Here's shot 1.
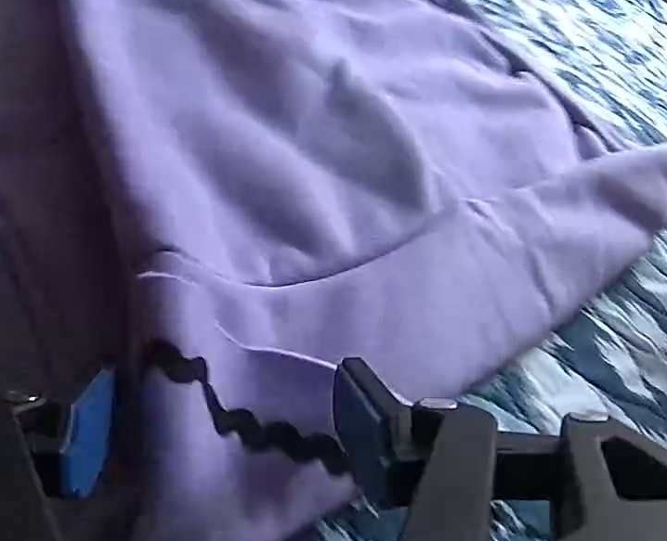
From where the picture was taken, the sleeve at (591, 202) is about 0.350 meters away.
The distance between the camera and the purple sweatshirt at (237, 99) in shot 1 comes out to 0.281 meters.
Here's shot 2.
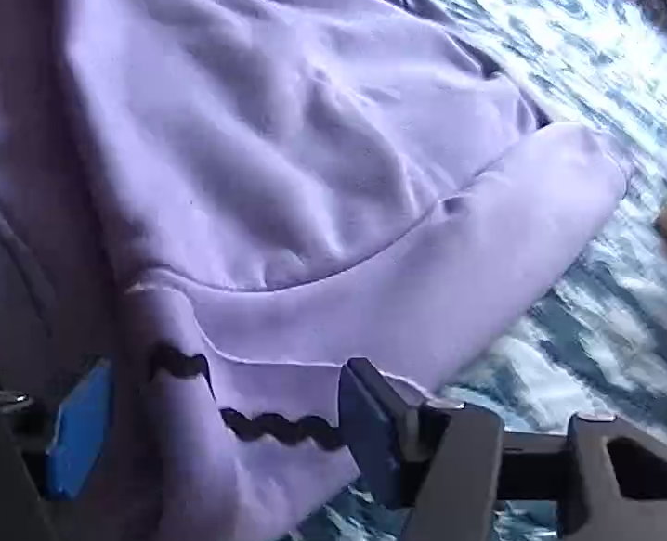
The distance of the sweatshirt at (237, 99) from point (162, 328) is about 0.114 meters.
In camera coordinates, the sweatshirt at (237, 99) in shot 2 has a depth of 0.248 meters.
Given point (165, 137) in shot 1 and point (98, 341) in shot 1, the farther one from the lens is point (165, 137) in shot 1.
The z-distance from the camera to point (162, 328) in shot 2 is 0.164 meters.
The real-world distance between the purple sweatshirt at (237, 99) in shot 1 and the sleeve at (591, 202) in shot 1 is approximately 0.194 meters.
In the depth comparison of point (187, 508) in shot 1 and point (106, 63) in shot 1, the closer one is point (187, 508) in shot 1.
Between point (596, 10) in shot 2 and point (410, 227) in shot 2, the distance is 0.938 meters.
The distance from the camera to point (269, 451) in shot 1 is 0.186 meters.
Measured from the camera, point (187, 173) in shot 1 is 0.236 meters away.
